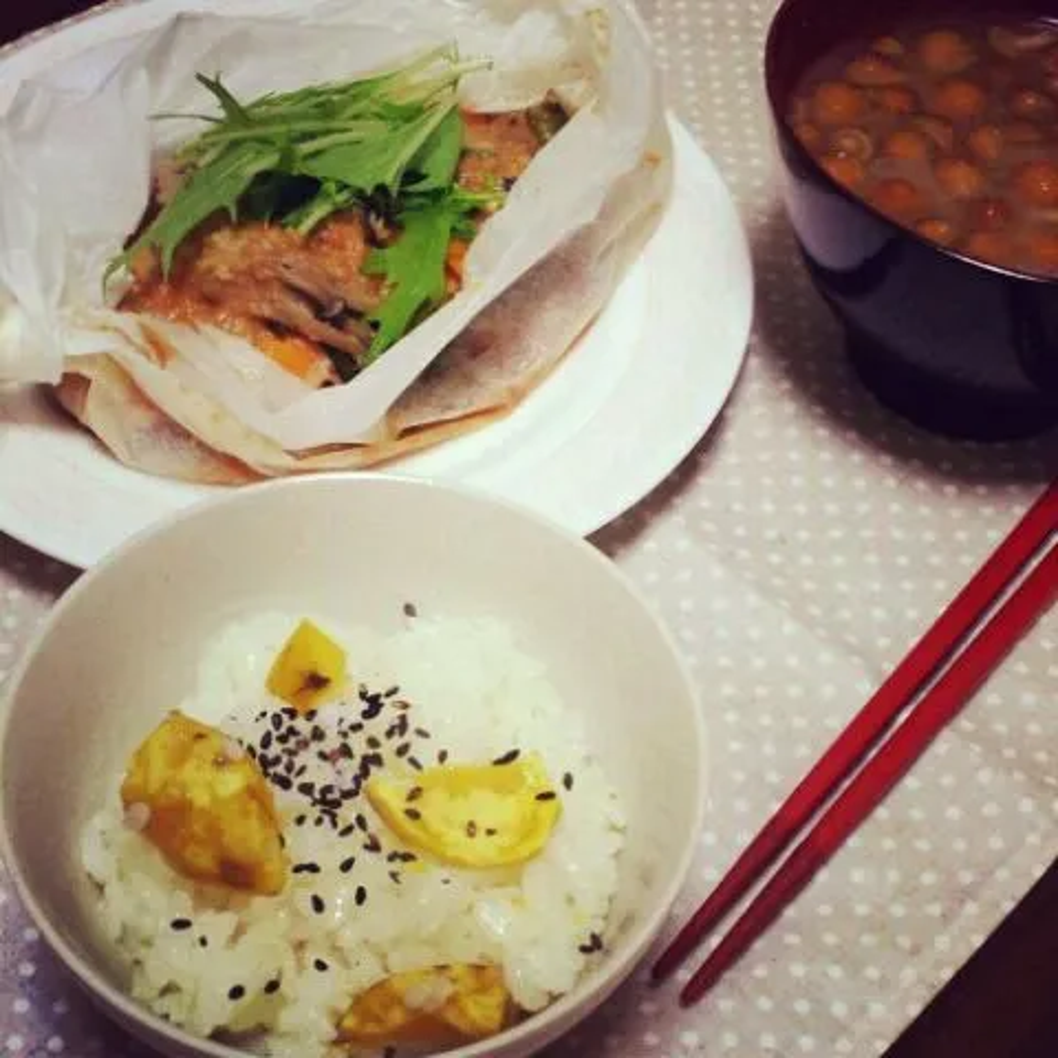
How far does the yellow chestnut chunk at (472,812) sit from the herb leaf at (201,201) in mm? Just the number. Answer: 171
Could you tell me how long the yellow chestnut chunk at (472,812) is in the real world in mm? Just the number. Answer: 33
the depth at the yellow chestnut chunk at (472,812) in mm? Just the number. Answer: 390
